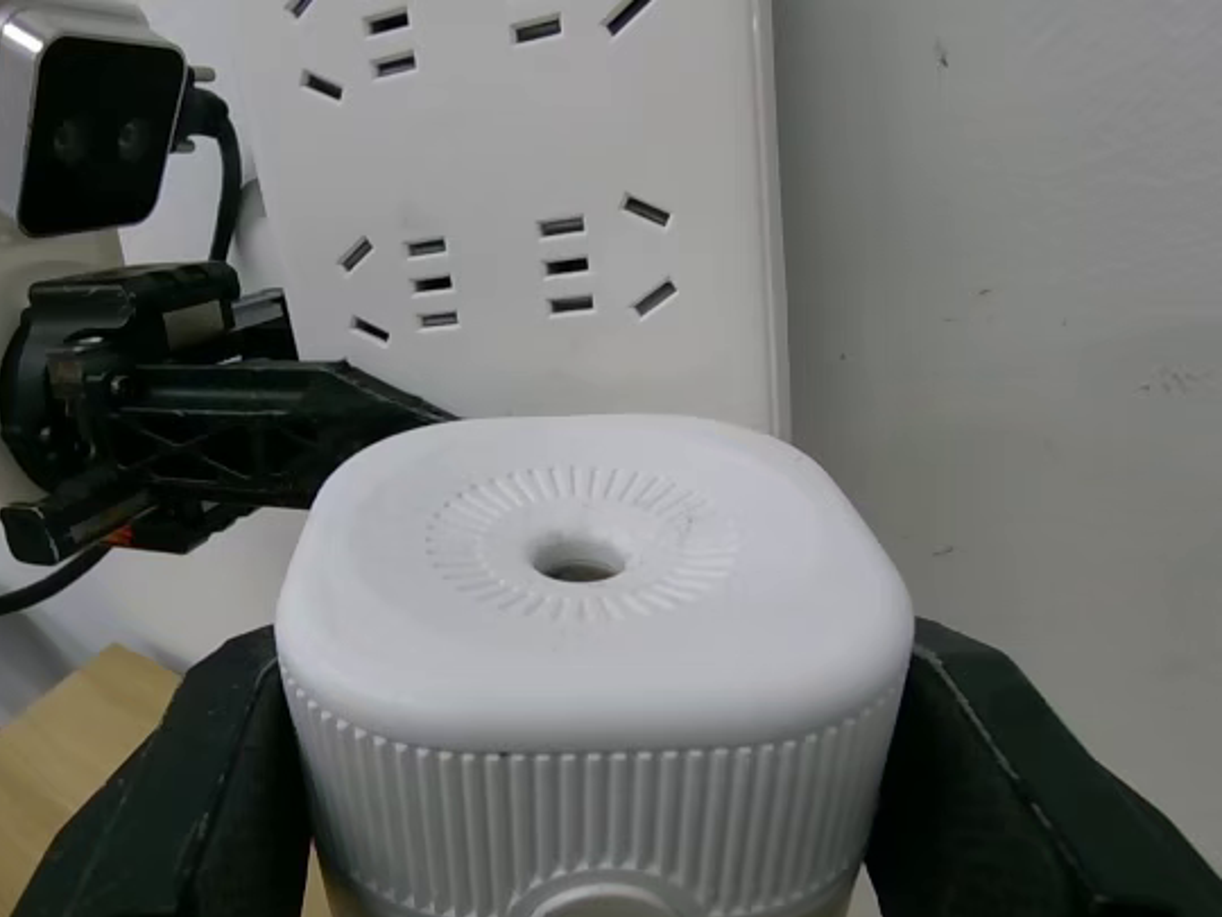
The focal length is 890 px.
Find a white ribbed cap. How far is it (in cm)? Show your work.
Location: (596, 655)
Endpoints: (299, 729), (890, 729)
Span in pixels = 890 - 299 = 591 px
Actual span ≈ 4.9 cm
Distance from the camera = focal length · actual span / span in pixels = 890 · 4.9 / 591 = 7.4 cm
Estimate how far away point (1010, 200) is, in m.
0.156
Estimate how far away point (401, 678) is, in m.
0.068
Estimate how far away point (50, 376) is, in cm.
17.3
